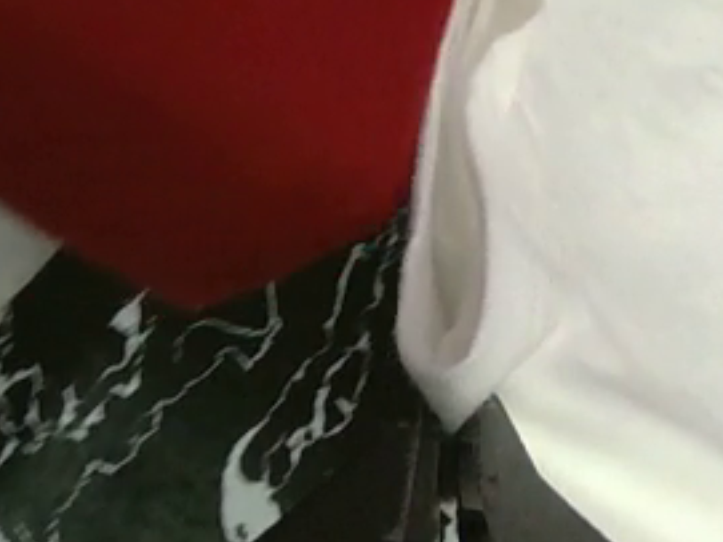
What's the z-distance of point (x=46, y=116) from the camera?
0.118 m.
How far into the scene is point (x=86, y=295), counting from the camera?
0.210 m.
Is point (x=260, y=78) nearer than 0.06 m to the camera or not?
No.
Find the distance between point (x=716, y=230) and the camera.
0.295 m.
